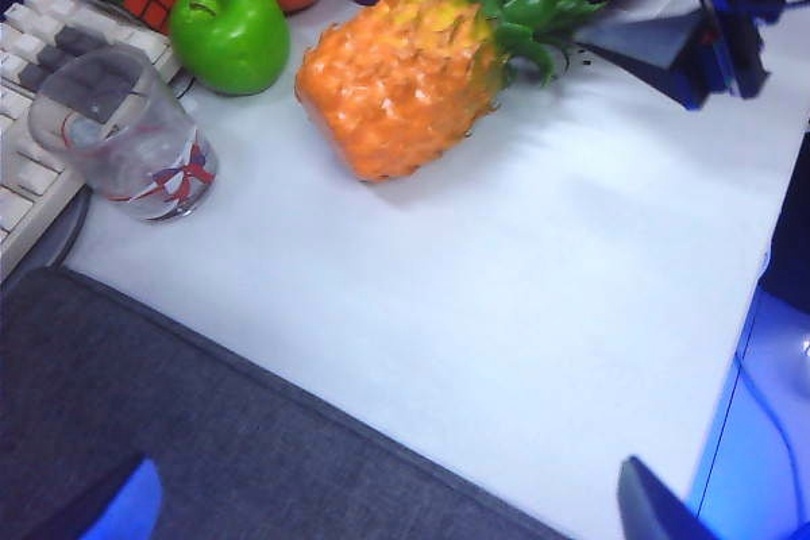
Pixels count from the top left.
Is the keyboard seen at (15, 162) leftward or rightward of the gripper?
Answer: Left.
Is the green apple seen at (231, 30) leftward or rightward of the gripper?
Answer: Left.
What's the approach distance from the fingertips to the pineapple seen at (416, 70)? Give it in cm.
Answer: 28.0 cm.
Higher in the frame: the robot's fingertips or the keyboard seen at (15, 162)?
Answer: The keyboard seen at (15, 162).
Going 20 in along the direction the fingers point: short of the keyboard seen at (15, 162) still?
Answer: No.
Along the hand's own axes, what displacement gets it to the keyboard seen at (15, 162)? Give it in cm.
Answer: 27.5 cm to the left, then 8.5 cm down, then 30.4 cm forward.
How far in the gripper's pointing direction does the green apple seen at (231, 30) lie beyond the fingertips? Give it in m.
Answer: 0.356 m.
